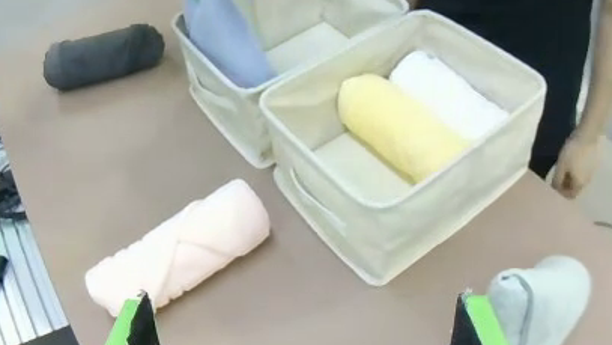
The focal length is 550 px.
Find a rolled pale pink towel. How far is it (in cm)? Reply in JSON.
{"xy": [179, 243], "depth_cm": 59.0}
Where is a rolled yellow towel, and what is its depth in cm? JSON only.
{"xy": [396, 128], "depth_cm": 66.5}
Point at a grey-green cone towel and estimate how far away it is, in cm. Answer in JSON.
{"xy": [539, 299], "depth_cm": 38.9}
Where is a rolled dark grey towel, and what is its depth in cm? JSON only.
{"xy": [103, 56], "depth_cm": 85.4}
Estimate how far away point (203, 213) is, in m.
0.609
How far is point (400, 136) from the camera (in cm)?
65.8
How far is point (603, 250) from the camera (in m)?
0.596
